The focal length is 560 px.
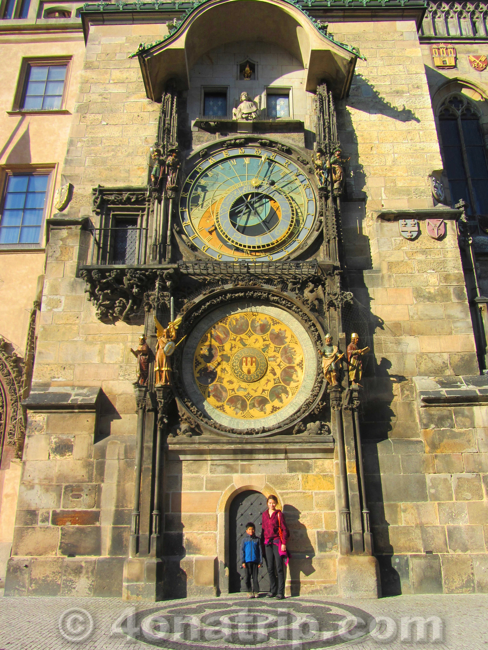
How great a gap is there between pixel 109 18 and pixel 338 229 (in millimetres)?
7908

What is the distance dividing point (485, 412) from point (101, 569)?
699cm

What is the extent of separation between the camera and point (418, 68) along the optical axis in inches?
510

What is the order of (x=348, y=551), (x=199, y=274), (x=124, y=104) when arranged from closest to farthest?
(x=348, y=551) < (x=199, y=274) < (x=124, y=104)

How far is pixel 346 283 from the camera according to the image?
10812mm

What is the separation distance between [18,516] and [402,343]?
24.4 feet

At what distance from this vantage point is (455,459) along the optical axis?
9.55 metres

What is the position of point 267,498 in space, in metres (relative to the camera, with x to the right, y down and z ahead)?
(0.39, 2.84, 9.10)

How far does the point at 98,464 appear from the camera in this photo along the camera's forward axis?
9.59 metres

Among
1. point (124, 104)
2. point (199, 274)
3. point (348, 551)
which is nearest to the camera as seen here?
point (348, 551)

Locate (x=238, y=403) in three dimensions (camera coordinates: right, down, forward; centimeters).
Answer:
(-11, 141, 992)

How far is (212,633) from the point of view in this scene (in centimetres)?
607

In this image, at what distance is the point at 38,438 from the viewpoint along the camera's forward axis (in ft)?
32.0

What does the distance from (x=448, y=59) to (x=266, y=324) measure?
10.3 metres

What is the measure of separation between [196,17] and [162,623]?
11644mm

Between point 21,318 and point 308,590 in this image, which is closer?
point 308,590

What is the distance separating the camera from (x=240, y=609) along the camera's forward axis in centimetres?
730

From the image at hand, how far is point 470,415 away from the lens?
9742mm

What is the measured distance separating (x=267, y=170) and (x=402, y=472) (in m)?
6.56

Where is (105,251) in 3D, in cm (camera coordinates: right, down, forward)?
(-278, -147, 1121)

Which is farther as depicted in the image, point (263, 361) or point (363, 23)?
point (363, 23)

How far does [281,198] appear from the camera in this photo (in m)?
11.4

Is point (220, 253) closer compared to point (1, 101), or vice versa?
point (220, 253)
